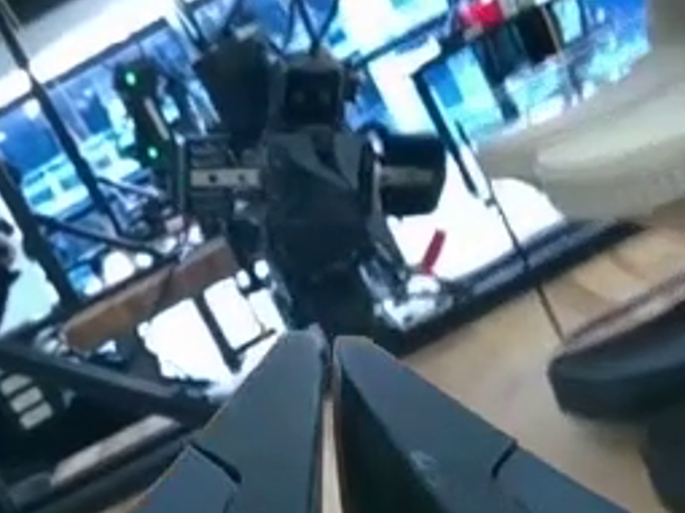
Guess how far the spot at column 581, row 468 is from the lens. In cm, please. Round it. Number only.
49
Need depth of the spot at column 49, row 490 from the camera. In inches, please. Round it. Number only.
31
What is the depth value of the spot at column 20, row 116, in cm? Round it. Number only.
292
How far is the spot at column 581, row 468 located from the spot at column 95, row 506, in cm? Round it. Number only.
44
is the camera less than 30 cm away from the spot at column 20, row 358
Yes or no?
no
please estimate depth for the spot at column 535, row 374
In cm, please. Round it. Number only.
62
